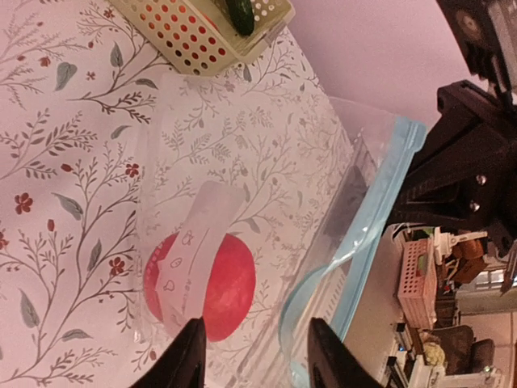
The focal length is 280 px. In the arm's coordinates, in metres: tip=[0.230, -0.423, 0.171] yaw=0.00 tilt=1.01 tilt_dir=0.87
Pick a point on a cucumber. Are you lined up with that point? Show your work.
Cucumber: pixel (239, 19)
Spot straight below the gripper: (117, 285)
Offset right in the image ≈ 0.106 m
Offset up in the image ≈ 0.357 m
Image right, in the arm's axes = (cos(yaw), sin(yaw)) = (cos(0.00), sin(0.00)) = (1.000, 0.000)
Image up, in the arm's axes = (-sin(yaw), cos(yaw)) = (0.000, 1.000)
Move = offset right · image right + offset up · image up = 0.106 · (1.000, 0.000) + 0.357 · (0.000, 1.000) = (0.106, 0.357) m
Goal = tip + move = (0.230, -0.423) + (0.106, 0.357) = (0.336, -0.066) m
Distance to move = √(0.106² + 0.357²) = 0.372 m
Lined up (within 0.02 m)? 0.372 ≥ 0.02, so no
